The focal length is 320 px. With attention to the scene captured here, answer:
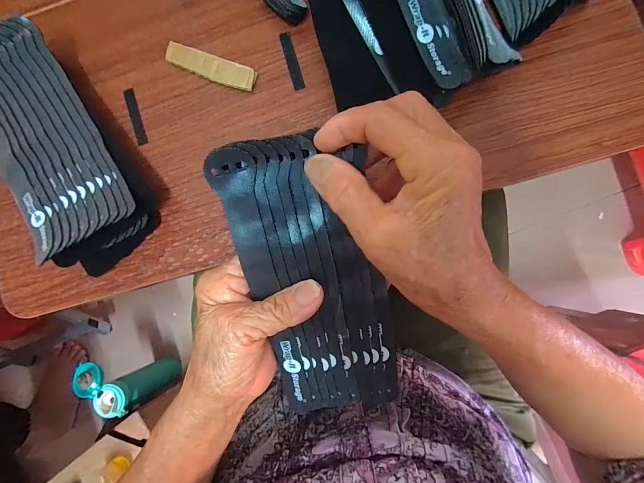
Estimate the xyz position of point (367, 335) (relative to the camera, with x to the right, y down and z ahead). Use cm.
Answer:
(3.2, 6.6, 22.6)

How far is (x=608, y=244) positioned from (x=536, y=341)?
0.811m

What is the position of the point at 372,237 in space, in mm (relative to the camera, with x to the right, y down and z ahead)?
(23, -2, 147)

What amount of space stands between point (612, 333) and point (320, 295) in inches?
18.94

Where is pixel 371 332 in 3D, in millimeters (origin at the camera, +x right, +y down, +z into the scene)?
(35, 64, 227)

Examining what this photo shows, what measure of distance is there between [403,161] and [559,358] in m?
0.143

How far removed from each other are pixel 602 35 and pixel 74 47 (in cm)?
45.5

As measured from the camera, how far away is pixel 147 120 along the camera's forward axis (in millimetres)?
293

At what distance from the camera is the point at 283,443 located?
25.6 cm

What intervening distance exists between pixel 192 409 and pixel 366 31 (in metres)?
0.291

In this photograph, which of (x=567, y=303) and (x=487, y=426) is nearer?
(x=487, y=426)

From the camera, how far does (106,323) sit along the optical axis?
2.725 ft

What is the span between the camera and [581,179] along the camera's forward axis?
737 mm

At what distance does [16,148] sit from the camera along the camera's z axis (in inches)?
10.36

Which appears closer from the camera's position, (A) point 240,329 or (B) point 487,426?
(A) point 240,329

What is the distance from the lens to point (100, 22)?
0.968 feet

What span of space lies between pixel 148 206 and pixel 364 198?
0.651 feet

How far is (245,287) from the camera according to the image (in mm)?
204

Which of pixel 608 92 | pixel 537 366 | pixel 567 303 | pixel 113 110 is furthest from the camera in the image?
pixel 567 303

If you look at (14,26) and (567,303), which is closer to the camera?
(14,26)

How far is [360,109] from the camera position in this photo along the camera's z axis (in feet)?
0.517

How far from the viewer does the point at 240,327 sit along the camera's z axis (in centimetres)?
18.6

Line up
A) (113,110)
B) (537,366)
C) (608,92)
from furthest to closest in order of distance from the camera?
(113,110) → (608,92) → (537,366)
